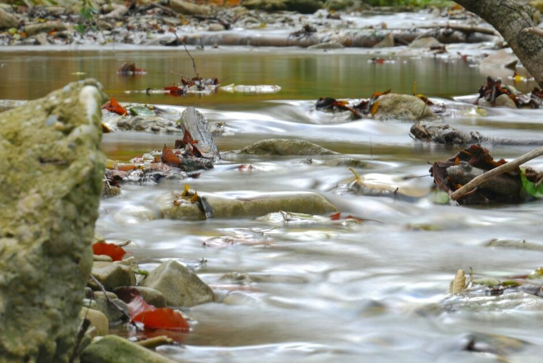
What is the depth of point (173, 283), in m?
2.54
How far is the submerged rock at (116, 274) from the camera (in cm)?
240.6
